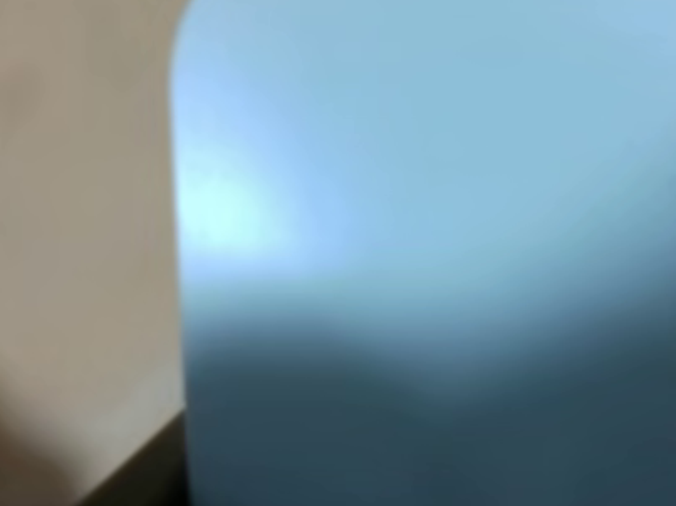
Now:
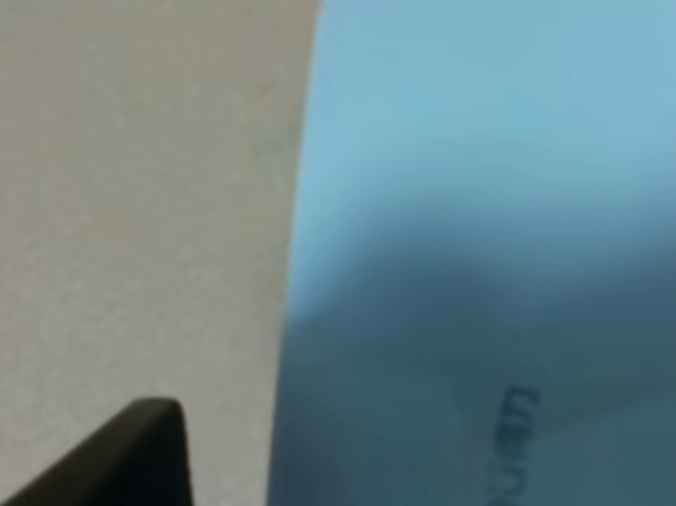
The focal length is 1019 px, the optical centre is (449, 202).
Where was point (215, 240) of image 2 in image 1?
out of view
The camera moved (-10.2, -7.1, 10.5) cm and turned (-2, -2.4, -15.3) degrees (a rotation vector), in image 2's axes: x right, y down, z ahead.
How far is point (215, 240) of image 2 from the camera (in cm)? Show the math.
Match in image 1: out of view, so can't triangulate
Estimated depth ≈ 13.5 cm
